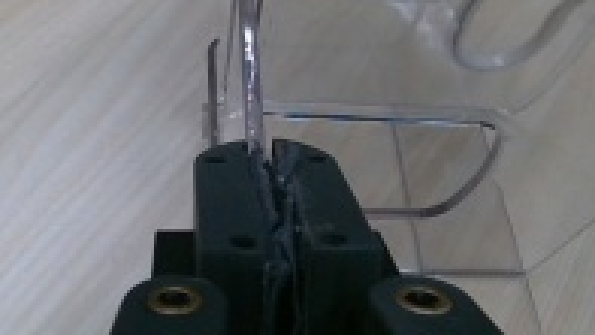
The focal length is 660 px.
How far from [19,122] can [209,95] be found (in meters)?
0.083

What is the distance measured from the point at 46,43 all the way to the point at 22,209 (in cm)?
8.7

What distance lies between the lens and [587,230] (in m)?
0.286

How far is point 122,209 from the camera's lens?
0.251 meters

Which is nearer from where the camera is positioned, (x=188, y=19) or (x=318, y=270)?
(x=318, y=270)

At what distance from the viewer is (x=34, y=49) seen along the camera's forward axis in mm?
286

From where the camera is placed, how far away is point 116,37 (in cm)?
29.9

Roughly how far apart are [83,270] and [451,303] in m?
0.188

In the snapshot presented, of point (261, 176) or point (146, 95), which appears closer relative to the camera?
point (261, 176)

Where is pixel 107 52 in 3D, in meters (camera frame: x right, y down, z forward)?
(-0.088, -0.053, 0.293)

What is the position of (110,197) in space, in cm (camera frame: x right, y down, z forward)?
(-7.4, 1.2, 25.3)

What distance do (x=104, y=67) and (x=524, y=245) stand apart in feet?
0.633

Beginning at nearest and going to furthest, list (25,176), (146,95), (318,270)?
1. (318,270)
2. (25,176)
3. (146,95)

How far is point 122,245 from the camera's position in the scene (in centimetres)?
24.3

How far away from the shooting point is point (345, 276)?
81 mm

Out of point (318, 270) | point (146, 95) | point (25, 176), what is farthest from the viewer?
point (146, 95)

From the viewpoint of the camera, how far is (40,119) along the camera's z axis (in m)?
0.266

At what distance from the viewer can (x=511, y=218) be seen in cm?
28.2

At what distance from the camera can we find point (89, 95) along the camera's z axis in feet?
0.912

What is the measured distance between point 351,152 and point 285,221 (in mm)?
190

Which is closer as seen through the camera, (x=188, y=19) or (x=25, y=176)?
(x=25, y=176)

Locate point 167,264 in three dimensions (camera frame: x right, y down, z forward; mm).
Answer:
(-18, 13, 89)

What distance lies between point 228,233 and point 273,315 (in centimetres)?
1.2
